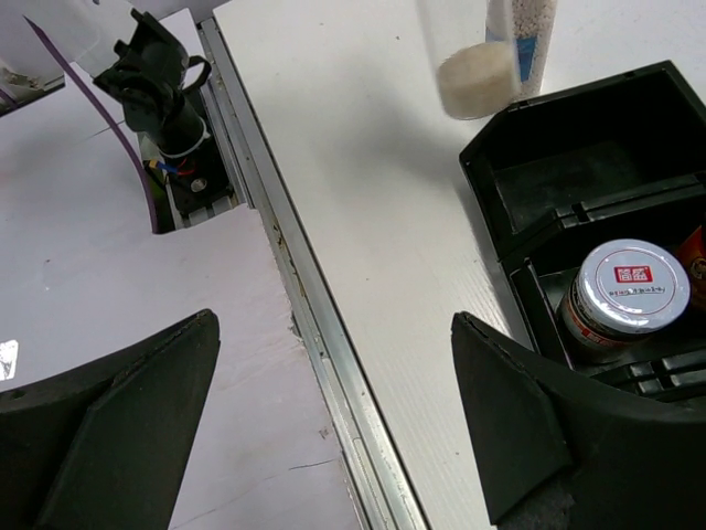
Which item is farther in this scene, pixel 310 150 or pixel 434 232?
pixel 310 150

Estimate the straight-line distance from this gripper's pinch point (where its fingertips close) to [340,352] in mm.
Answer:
250

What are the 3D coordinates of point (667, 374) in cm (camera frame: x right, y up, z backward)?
(18.9, -6.2, -25.7)

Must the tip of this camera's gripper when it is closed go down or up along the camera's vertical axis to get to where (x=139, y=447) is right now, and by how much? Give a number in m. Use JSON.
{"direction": "down", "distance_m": 0.022}

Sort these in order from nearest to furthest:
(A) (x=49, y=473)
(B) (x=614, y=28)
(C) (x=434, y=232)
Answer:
(A) (x=49, y=473), (C) (x=434, y=232), (B) (x=614, y=28)

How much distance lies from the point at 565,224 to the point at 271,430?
287mm

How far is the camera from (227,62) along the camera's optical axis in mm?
621

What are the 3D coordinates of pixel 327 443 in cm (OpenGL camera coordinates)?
(-2.2, -14.1, -35.5)

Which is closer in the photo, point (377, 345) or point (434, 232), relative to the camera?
point (377, 345)

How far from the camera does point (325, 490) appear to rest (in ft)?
1.115

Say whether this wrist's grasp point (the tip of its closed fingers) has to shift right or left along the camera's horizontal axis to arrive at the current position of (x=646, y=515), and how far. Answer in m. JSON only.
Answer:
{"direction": "right", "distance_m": 0.045}

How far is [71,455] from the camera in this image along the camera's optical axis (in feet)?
0.234

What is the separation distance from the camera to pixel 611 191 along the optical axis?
401mm

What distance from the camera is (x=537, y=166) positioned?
42.7 cm

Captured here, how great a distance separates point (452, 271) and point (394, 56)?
30.7cm

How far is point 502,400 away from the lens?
10.0cm

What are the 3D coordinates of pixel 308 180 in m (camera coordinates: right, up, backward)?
(-0.051, 0.102, -0.486)

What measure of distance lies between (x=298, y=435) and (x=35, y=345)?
325 mm

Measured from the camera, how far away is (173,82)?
1.434ft

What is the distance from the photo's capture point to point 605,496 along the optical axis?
62 mm

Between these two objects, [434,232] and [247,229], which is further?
[247,229]

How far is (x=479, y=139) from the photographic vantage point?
396mm

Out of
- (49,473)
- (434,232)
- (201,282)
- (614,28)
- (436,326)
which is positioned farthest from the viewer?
(614,28)

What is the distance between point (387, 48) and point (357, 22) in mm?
74

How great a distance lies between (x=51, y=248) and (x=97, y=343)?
166 millimetres

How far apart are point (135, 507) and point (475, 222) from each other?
37.7 cm

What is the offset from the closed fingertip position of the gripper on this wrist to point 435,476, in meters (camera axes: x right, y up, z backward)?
(0.069, -0.141, -0.181)
